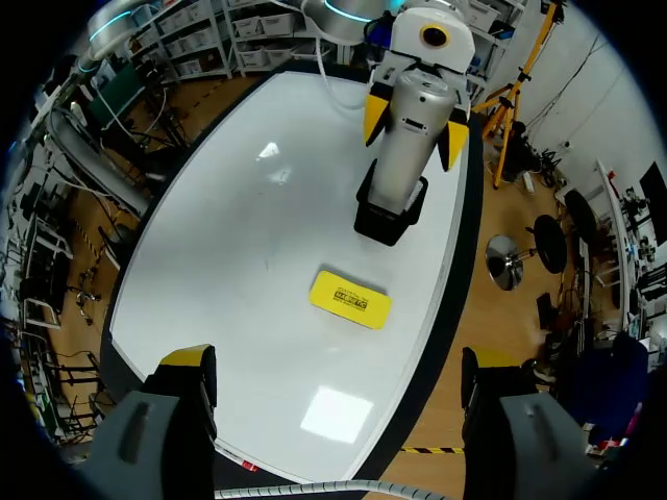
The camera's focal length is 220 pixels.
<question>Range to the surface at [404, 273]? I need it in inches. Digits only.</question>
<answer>13.0</answer>
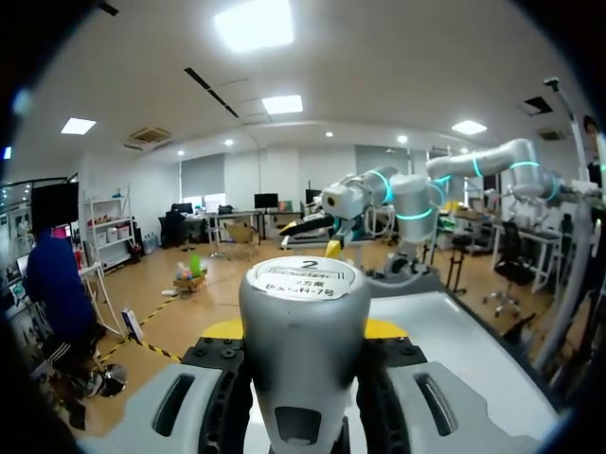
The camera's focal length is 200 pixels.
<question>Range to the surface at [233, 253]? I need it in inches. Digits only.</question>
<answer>157.8</answer>
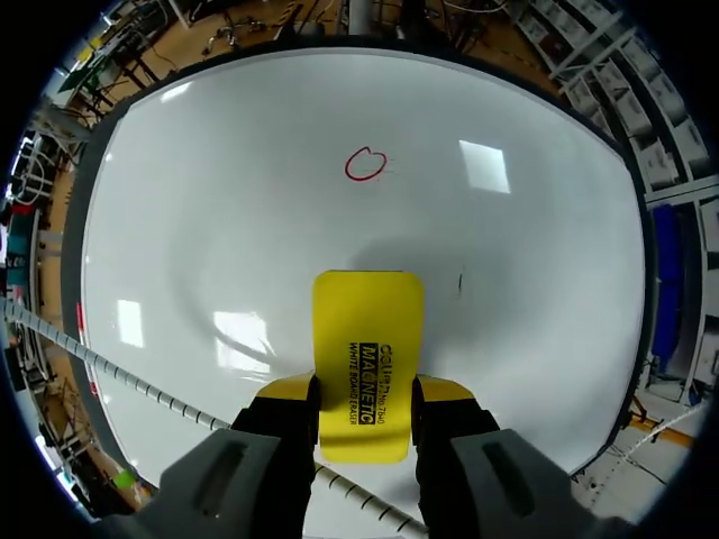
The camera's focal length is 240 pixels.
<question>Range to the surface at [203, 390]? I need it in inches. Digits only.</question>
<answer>5.8</answer>
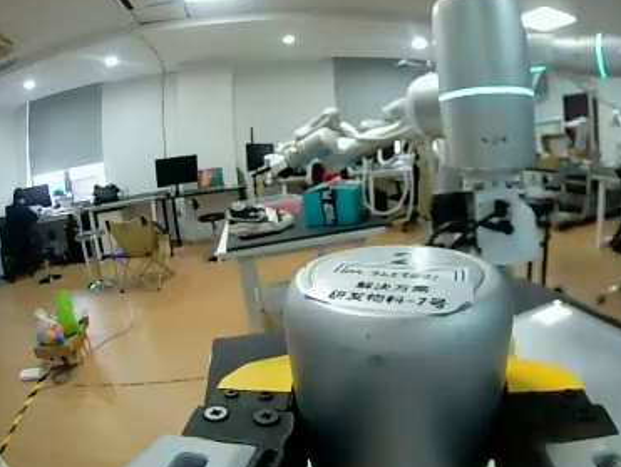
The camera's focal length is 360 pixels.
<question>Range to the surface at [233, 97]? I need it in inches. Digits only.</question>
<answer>183.1</answer>
